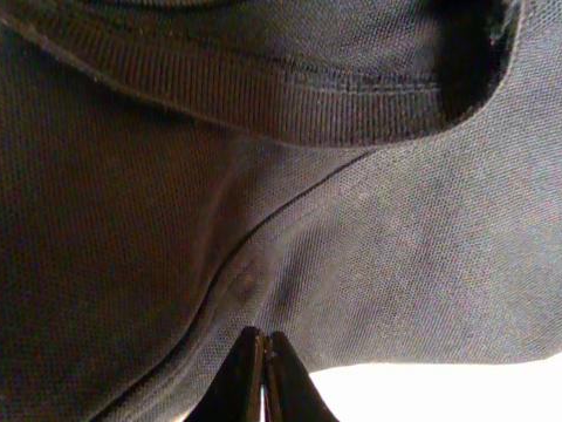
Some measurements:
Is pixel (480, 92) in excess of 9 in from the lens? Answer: No
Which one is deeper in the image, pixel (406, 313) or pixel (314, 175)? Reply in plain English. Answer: The more distant is pixel (406, 313).
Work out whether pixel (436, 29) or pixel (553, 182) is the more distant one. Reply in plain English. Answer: Pixel (553, 182) is further away.
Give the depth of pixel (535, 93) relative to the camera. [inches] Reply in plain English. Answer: Looks like 4.4 in.
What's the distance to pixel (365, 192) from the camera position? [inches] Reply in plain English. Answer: Estimated at 4.5 in.
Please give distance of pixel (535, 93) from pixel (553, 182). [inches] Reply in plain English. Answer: Around 1.2 in, point to point.
